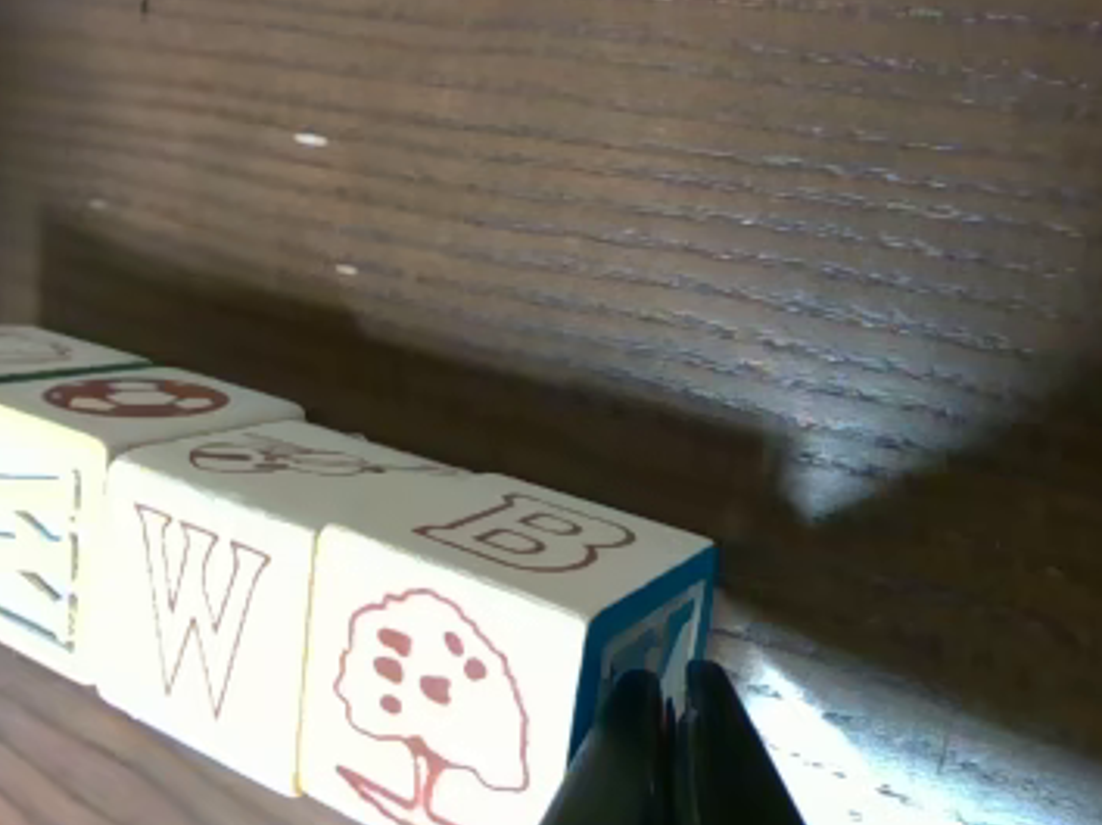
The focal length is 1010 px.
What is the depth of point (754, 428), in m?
0.11
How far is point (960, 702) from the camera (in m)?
0.10
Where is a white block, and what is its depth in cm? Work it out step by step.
Location: (222, 499)
Edge pixels: (153, 727), (308, 428)
Apparent size = √((308 - 153)² + (727 - 428)²) = 337 px
Actual size ≈ 3.7 cm
Depth = focal length · actual size / apparent size = 1010 · 3.7 / 337 = 11.1 cm
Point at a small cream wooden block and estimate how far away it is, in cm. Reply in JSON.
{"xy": [45, 431], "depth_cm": 11.4}
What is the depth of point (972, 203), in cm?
9.6
